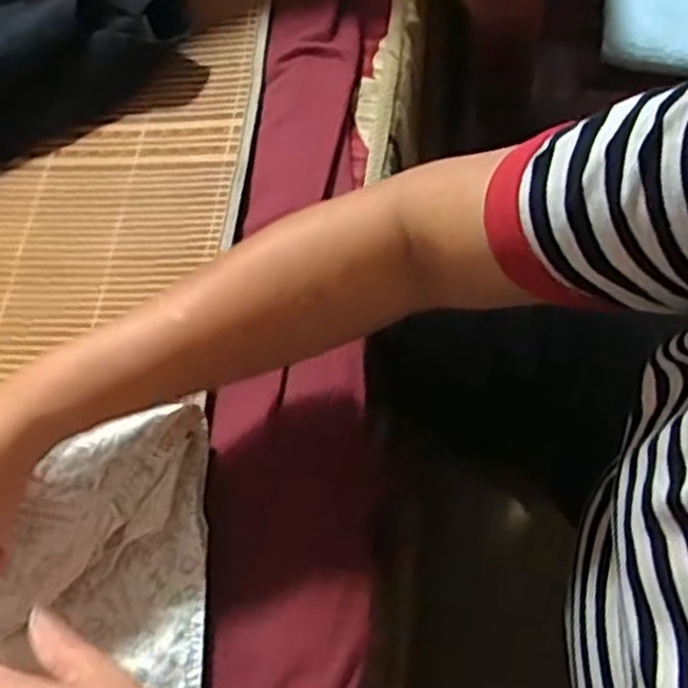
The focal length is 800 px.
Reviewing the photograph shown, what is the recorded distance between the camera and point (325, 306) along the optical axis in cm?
42.3

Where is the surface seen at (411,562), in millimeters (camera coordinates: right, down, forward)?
(52, 169, 629)

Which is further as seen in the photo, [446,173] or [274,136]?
[274,136]

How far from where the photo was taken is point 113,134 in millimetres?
629

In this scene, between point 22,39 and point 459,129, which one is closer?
point 22,39

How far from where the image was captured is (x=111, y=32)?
0.60m

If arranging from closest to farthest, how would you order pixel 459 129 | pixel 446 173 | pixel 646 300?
1. pixel 646 300
2. pixel 446 173
3. pixel 459 129

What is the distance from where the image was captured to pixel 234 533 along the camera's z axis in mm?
492

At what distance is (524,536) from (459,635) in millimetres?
117

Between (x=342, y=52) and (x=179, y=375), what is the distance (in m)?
0.32

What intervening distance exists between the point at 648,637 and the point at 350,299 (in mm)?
213

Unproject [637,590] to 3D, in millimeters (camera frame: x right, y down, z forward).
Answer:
(130, 109, 353)

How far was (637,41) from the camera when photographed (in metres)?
0.69

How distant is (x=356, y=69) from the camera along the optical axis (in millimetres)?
622

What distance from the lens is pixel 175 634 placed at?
441mm

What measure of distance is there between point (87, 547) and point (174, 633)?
7.2 cm

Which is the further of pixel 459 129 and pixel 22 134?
pixel 459 129

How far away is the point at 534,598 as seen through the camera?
2.640 ft

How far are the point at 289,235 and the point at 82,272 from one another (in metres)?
0.23

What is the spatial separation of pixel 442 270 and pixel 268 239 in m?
0.09

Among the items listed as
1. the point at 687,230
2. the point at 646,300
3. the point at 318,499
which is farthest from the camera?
the point at 318,499

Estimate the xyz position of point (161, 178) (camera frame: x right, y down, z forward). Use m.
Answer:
(-0.134, -0.122, 0.596)

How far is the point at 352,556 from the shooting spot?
1.849 ft
